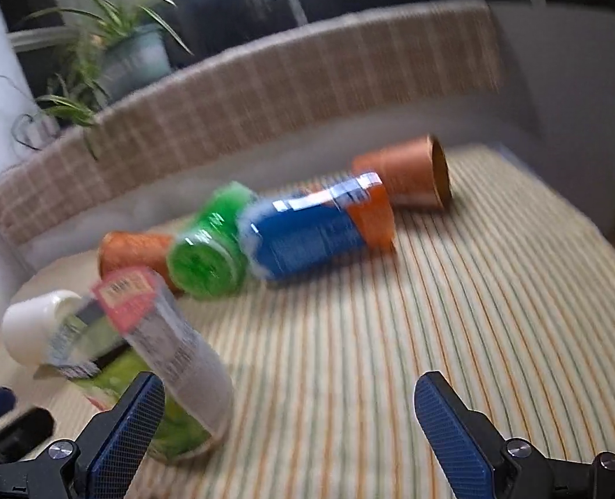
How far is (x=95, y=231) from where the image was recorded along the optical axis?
550 millimetres

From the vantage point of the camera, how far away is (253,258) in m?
0.28

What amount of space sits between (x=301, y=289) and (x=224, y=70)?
31.1 cm

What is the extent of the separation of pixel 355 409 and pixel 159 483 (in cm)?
12.9

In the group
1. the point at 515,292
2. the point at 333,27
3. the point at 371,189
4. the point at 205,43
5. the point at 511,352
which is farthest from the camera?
the point at 205,43

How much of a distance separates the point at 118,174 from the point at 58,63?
0.76m

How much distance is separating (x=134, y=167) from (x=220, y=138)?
0.474ft

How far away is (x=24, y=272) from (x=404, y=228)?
74.5cm

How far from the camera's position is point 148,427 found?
0.09 metres

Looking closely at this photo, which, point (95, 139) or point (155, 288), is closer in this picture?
point (155, 288)

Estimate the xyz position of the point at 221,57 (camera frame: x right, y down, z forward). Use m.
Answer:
(-0.108, -0.254, 0.413)

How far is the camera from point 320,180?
1.631 ft

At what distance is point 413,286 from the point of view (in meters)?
0.26

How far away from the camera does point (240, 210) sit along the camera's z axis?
0.34m

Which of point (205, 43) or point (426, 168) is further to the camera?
point (205, 43)

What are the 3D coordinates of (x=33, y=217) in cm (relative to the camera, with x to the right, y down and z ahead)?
(-50.6, -7.2, 52.3)

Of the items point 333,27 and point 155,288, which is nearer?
point 155,288

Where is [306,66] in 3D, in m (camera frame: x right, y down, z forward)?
(0.002, -0.235, 0.417)

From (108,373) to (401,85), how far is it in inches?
17.83

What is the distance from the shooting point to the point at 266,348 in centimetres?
24.7

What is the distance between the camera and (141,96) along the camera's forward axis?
0.43 metres

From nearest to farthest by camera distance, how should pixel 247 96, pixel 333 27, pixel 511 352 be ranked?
pixel 511 352 → pixel 333 27 → pixel 247 96

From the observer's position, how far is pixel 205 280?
0.30 m
